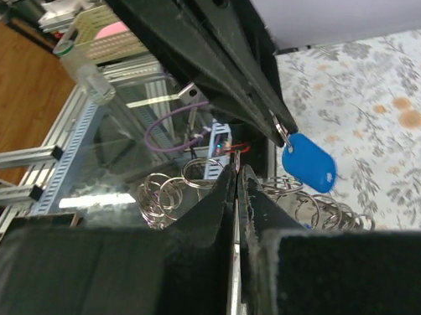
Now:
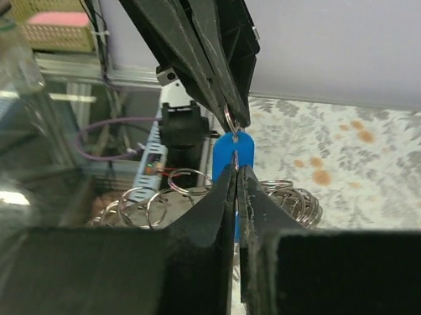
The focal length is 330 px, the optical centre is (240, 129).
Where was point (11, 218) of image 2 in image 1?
[107, 218]
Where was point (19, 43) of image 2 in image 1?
[82, 61]
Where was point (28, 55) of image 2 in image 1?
[93, 70]
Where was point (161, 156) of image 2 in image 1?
[228, 134]
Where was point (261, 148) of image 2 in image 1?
[331, 102]
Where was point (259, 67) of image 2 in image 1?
[315, 13]
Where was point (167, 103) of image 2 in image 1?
hidden
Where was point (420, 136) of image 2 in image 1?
out of view
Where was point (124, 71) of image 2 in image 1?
hidden
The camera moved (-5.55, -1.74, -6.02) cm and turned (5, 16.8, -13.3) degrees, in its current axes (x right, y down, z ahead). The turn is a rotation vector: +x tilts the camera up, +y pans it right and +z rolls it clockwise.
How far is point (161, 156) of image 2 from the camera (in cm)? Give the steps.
In image 1: (228, 134)
Lens distortion: small
Without the rotation = (228, 134) rotated by (-5, -16.8, 13.3) degrees = (123, 149)
Disparity in x = 123 - 161 = -38 px
Pixels from centre = 123 - 240 = -117 px
Depth = (focal length · move right - pixels from centre · move ahead) / disparity = (330 · (-5.55) - (-117) · (-6.02)) / (-38) = (-1831.5 - 704.34) / (-38) = -2535.84 / (-38) = 66.7 cm
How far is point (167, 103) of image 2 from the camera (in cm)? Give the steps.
In image 1: hidden, so can't triangulate
Estimated depth ≈ 54.7 cm
